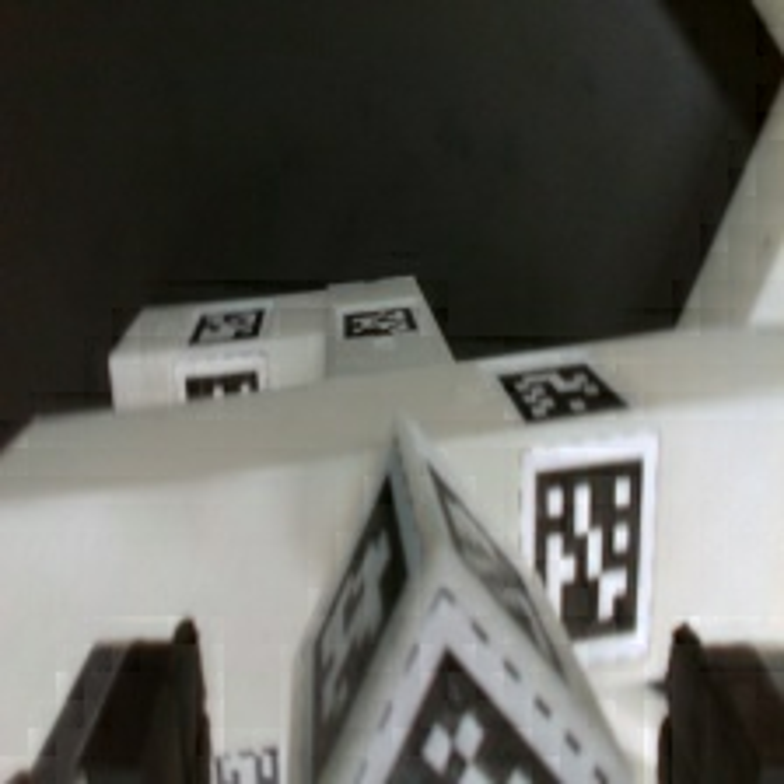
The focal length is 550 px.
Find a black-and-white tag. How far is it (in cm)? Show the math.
Location: (568, 390)
Opposite edges: (512, 399), (605, 384)
Apparent span = √((605 - 512)² + (399 - 384)²) = 94 px
Real span ≈ 2.0 cm
Depth = focal length × real span / apparent span = 550 × 2.0 / 94 = 11.7 cm
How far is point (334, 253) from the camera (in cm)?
18.4
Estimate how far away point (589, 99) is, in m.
0.19
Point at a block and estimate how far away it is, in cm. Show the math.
Location: (383, 323)
Opposite edges: (329, 332), (433, 320)
Apparent span = √((433 - 329)² + (332 - 320)²) = 105 px
Real span ≈ 2.9 cm
Depth = focal length × real span / apparent span = 550 × 2.9 / 105 = 15.2 cm
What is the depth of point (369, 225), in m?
0.18
